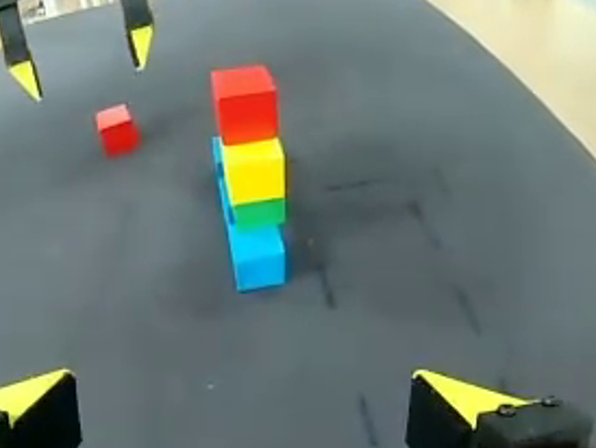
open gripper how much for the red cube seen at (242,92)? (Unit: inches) 1.2 inches.
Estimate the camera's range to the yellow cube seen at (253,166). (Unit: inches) 9.2 inches.
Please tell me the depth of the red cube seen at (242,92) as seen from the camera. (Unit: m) 0.220 meters.
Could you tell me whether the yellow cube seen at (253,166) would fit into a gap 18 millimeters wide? No.
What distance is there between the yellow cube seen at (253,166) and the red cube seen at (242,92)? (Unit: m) 0.038 meters.
